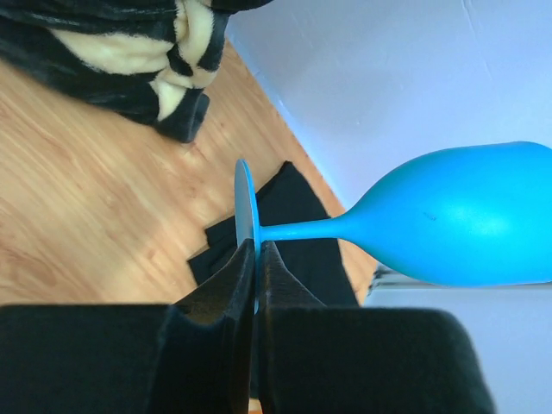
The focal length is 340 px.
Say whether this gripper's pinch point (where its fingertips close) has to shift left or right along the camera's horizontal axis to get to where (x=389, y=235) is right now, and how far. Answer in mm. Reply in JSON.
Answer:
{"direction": "right", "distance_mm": 64}

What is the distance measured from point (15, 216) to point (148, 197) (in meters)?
0.102

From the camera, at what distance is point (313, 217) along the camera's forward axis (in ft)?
1.344

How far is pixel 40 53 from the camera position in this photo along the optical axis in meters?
0.221

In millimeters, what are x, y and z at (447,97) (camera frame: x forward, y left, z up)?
(359, -188, 115)

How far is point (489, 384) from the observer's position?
38.6cm

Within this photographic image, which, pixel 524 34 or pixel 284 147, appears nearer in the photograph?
pixel 524 34

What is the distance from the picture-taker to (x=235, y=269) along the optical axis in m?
0.106

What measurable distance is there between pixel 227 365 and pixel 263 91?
1.409 feet

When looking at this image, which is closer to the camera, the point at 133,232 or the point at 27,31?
the point at 27,31

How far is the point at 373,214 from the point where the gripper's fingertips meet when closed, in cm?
6.3

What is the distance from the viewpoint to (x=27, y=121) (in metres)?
0.256

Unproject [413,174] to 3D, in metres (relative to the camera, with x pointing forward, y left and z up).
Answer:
(0.172, -0.072, 0.015)

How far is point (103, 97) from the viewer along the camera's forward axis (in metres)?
0.271

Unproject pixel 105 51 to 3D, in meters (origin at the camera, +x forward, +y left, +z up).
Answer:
(0.224, 0.113, 0.103)

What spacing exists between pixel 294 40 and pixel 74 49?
0.830 feet

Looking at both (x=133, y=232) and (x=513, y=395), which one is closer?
(x=133, y=232)

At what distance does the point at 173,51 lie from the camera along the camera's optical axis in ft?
0.841

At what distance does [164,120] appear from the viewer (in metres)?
0.302

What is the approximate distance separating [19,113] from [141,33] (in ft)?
0.392

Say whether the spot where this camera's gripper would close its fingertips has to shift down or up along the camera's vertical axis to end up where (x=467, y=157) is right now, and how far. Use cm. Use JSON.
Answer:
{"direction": "up", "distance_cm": 4.4}

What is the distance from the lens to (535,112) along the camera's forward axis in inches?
13.02

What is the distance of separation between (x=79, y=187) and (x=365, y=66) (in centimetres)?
31.7

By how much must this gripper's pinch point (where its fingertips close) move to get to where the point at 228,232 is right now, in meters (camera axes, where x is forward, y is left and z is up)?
(0.200, 0.041, -0.009)

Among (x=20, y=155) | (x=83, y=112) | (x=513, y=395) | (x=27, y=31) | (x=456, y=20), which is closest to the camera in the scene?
(x=27, y=31)

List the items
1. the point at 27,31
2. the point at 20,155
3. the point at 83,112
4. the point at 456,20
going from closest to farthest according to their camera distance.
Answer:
1. the point at 27,31
2. the point at 20,155
3. the point at 83,112
4. the point at 456,20

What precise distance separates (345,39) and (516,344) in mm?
412
